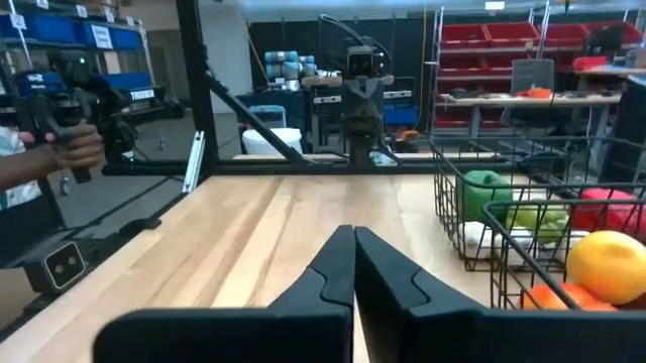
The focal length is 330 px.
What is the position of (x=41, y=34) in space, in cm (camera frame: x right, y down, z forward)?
(-233.6, -123.4, 267.6)

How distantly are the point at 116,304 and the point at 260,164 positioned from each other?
0.48 metres

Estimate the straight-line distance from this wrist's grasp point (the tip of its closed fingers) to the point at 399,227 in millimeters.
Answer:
420

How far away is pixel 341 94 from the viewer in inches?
22.57

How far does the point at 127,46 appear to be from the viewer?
331.0cm

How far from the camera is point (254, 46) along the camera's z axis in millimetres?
3391

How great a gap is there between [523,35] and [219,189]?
3.74m

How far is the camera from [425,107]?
3568mm

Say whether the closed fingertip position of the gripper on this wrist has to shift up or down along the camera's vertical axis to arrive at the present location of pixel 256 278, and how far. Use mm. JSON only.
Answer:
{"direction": "down", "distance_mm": 96}

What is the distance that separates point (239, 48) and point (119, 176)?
2.94m

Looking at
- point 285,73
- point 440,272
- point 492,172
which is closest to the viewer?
point 440,272

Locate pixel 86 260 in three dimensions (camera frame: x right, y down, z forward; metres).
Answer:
(-0.305, 0.098, 0.414)

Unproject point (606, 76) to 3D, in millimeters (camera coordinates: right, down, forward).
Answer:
(2716, -1048, 3136)

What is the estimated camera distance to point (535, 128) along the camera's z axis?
316.9 centimetres

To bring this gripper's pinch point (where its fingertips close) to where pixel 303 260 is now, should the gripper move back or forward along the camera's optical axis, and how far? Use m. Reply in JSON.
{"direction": "forward", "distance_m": 0.322}

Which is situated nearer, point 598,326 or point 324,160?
point 598,326

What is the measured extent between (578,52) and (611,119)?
2.484ft

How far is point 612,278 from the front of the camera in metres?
0.23

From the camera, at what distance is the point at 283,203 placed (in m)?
0.61

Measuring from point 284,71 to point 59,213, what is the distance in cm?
179.6

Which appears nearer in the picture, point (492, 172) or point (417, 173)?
point (492, 172)

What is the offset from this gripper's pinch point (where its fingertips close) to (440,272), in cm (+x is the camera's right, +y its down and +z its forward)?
(13.0, 8.9, 28.8)

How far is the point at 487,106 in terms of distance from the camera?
3.02m

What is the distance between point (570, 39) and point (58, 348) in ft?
13.93

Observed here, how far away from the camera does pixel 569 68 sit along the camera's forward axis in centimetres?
324.8

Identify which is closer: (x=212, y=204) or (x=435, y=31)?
(x=212, y=204)

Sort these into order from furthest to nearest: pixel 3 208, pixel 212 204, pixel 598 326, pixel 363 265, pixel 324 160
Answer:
pixel 3 208 → pixel 324 160 → pixel 212 204 → pixel 363 265 → pixel 598 326
